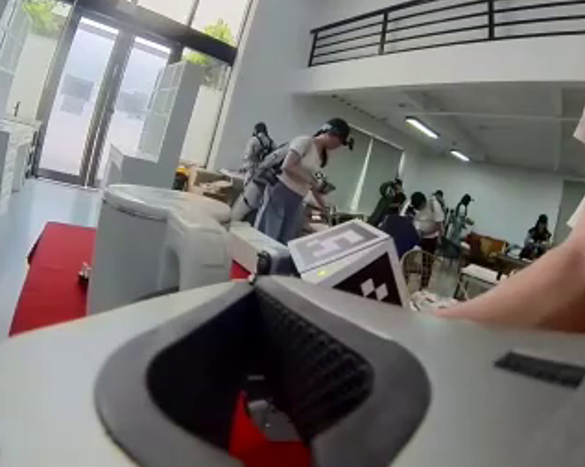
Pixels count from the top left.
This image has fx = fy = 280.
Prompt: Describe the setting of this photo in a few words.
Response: A large, bright indoor workspace

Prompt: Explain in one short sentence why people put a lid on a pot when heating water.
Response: A lid traps heat so the water boils faster.

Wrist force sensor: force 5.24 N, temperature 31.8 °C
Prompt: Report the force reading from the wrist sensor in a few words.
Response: 5.24 N

Prompt: What is the true 3D distance from the spot @ (x=133, y=246) to the point at (x=10, y=152)? Answer in centimetres. Answer in JSON.
Response: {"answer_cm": 234}

Prompt: In terms of distance to the camera, which is greater: the point at (x=200, y=72) or the point at (x=10, y=152)? Answer in JSON.
Response: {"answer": "point at (x=200, y=72)"}

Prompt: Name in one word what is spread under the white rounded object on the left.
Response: Cloth

Prompt: Between the spot @ (x=133, y=246) and the point at (x=240, y=237), which is further from where the shot was taken? Answer in JSON.
Response: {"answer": "point at (x=240, y=237)"}

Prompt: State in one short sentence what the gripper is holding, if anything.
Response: The gripper does not appear to be holding anything.

